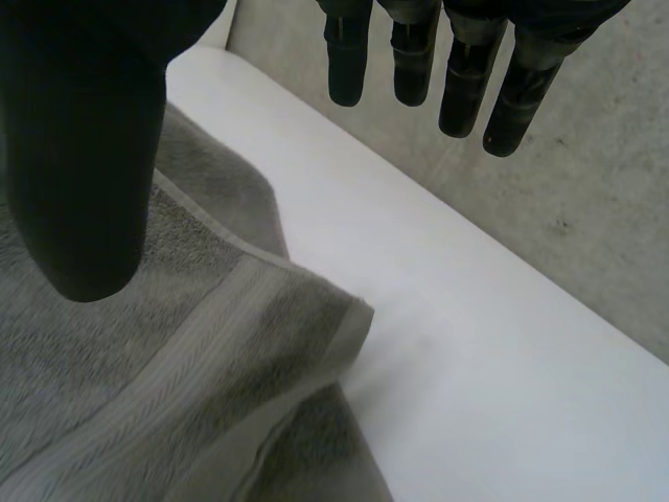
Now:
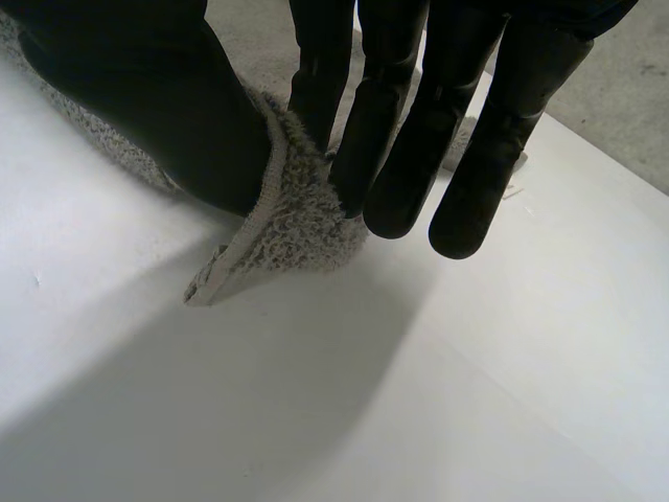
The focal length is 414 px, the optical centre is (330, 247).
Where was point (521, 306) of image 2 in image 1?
out of view
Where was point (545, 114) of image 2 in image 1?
[615, 330]
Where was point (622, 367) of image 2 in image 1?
out of view
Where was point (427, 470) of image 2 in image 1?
out of view
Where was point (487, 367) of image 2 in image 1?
out of view
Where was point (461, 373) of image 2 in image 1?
out of view
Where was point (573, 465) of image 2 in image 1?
out of view
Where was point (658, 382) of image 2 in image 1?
out of view
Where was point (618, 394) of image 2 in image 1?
out of view
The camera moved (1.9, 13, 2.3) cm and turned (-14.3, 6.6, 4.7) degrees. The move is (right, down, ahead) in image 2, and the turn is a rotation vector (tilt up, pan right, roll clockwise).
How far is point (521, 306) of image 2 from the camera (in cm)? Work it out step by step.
In image 1: out of view, so can't triangulate
Estimated depth: about 23.0 cm
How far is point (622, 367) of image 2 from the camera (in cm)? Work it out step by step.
In image 1: out of view, so can't triangulate
Estimated depth: about 23.2 cm
